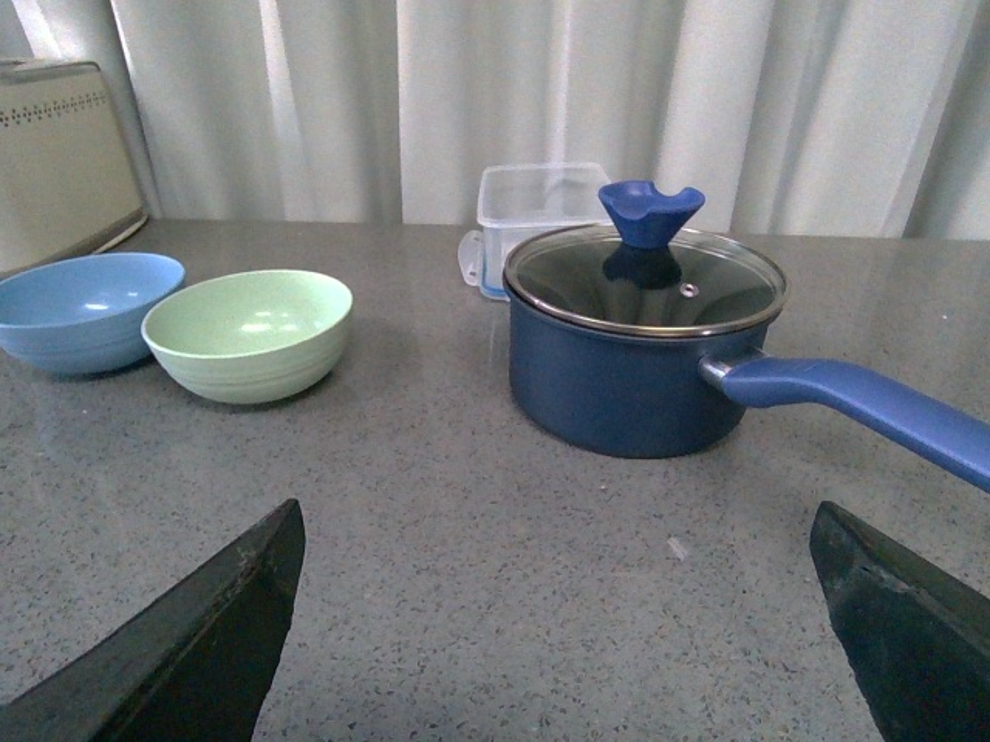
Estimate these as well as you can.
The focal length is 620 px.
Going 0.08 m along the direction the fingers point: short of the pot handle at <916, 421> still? yep
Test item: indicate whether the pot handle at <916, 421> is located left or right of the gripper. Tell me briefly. Going by the photo, right.
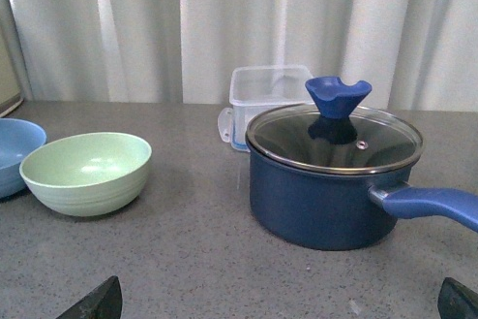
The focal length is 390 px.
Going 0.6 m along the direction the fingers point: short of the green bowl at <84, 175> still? nope
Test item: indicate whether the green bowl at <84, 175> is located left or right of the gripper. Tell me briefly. Going by the photo, left.
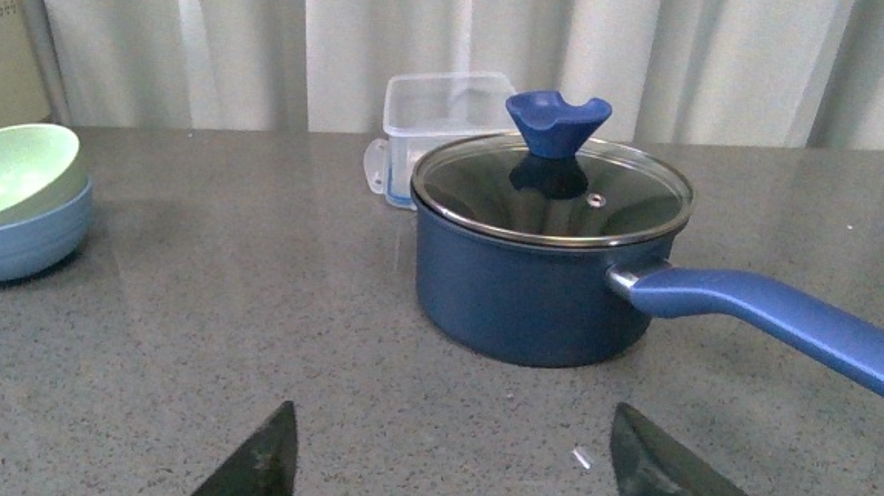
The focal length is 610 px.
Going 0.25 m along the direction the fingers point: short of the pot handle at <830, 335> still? nope
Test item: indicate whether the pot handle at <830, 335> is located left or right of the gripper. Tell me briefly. Going by the photo, right.
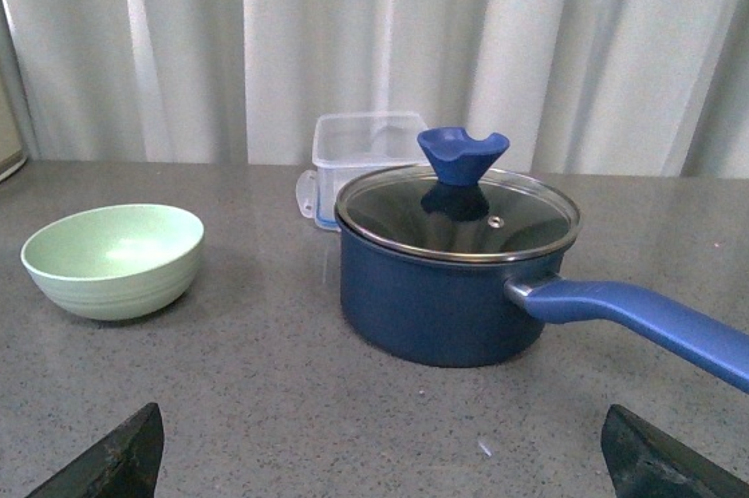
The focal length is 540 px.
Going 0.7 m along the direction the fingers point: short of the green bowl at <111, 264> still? nope
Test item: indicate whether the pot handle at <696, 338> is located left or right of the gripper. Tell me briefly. Going by the photo, right.
